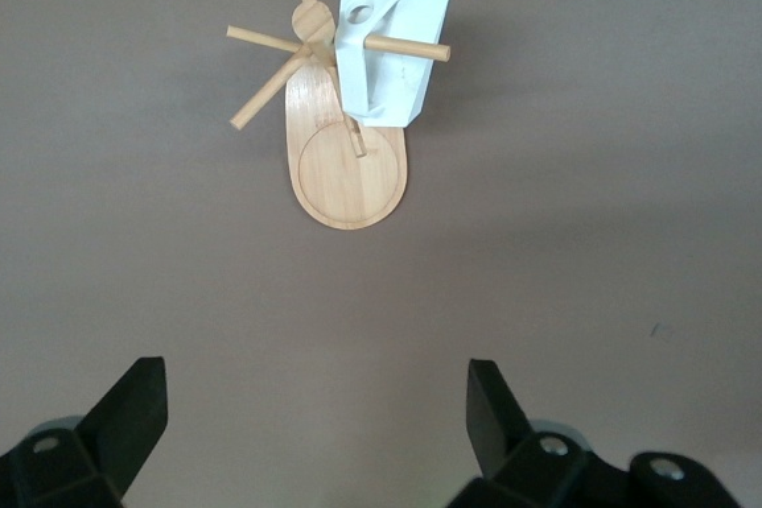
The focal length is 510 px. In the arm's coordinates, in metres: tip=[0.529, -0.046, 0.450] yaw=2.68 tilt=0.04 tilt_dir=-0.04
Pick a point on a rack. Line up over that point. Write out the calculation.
Rack: pixel (345, 172)
Going straight down, the gripper lands at: (356, 209)
Offset right in the picture: about -0.012 m
Offset up in the picture: about 0.044 m
Picture right, in the arm's axes = (cos(yaw), sin(yaw)) = (cos(2.68), sin(2.68)) = (-0.895, 0.445)
Picture up, in the arm's axes = (-sin(yaw), cos(yaw)) = (-0.445, -0.895)
Move = offset right * picture right + offset up * picture up = -0.012 * (-0.895, 0.445) + 0.044 * (-0.445, -0.895) = (-0.009, -0.045) m
New position = tip + move = (0.529, -0.046) + (-0.009, -0.045) = (0.520, -0.091) m
Distance to move = sqrt((-0.009)^2 + (-0.045)^2) = 0.046 m
Lined up before the move (within 0.02 m)? 0.046 >= 0.02, so no
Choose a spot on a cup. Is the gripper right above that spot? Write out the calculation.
Cup: pixel (400, 8)
Going straight down, the gripper lands at: (356, 209)
Offset right in the picture: about 0.040 m
Offset up in the picture: about 0.167 m
Picture right, in the arm's axes = (cos(yaw), sin(yaw)) = (cos(2.68), sin(2.68)) = (-0.895, 0.445)
Picture up, in the arm's axes = (-sin(yaw), cos(yaw)) = (-0.445, -0.895)
Move = offset right * picture right + offset up * picture up = 0.040 * (-0.895, 0.445) + 0.167 * (-0.445, -0.895) = (-0.110, -0.132) m
New position = tip + move = (0.529, -0.046) + (-0.110, -0.132) = (0.419, -0.178) m
Distance to move = sqrt((-0.110)^2 + (-0.132)^2) = 0.172 m
Lined up (within 0.02 m)? 0.172 >= 0.02, so no
